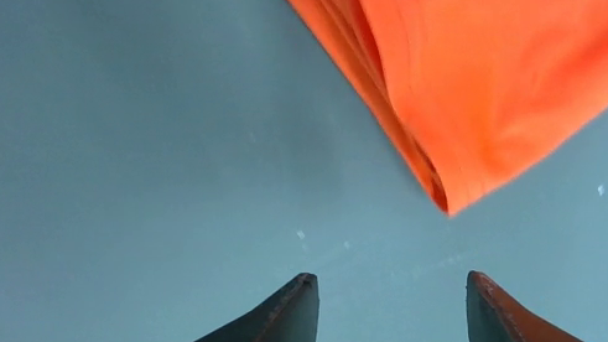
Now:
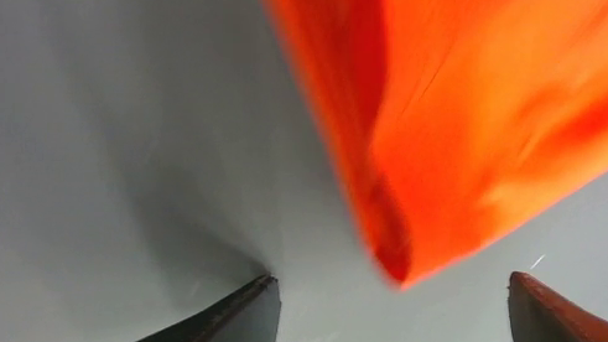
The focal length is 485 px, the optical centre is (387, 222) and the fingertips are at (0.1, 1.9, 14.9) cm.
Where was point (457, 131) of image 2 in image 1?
[465, 82]
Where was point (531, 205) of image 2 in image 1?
[552, 132]
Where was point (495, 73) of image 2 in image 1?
[486, 27]
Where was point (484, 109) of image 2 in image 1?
[486, 60]
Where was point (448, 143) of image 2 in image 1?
[459, 93]
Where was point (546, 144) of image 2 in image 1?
[552, 78]
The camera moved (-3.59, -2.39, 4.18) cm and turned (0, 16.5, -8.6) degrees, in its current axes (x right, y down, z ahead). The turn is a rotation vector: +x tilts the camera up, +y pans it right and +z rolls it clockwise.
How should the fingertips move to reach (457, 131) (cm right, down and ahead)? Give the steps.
Match in image 1: (465, 82)
Lens distortion: small
Without the rotation = (465, 82) rotated by (0, -16.5, 8.6) degrees = (345, 86)
Disparity in x = 345 - 457 = -112 px
Pixels from centre = 345 - 387 = -42 px
Depth = (focal length × move right - pixels from centre × move ahead) / disparity = (485 × (-3.59) - (-42) × 4.18) / (-112) = (-1741.15 - (-175.56)) / (-112) = -1565.59 / (-112) = 14.0 cm
Right of the camera = (x - centre x) × depth / focal length = (457 - 387) × 14.0 / 485 = 2.0 cm
Down from the camera = (y - centre y) × depth / focal length = (131 - 222) × 14.0 / 485 = -2.6 cm
From the fingertips = (right, down, depth) - fingertips = (2.0, -2.6, 14.0) - (0.1, 1.9, 14.9) = (1.9, -4.5, -0.9) cm
If I closed now, would that point be between the fingertips? no
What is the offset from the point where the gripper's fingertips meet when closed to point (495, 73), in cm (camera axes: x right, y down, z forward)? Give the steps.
Match in image 1: (486, 27)
Lens distortion: small
Without the rotation = (486, 27) rotated by (0, -16.5, 8.6) degrees = (373, 38)
Disparity in x = 373 - 495 = -122 px
Pixels from centre = 373 - 387 = -14 px
Depth = (focal length × move right - pixels from centre × move ahead) / disparity = (485 × (-3.59) - (-14) × 4.18) / (-122) = (-1741.15 - (-58.52)) / (-122) = -1682.63 / (-122) = 13.8 cm
Right of the camera = (x - centre x) × depth / focal length = (495 - 387) × 13.8 / 485 = 3.1 cm
Down from the camera = (y - centre y) × depth / focal length = (73 - 222) × 13.8 / 485 = -4.2 cm
From the fingertips = (right, down, depth) - fingertips = (3.1, -4.2, 13.8) - (0.1, 1.9, 14.9) = (3.0, -6.1, -1.1) cm
If I closed now, would that point be between the fingertips? no
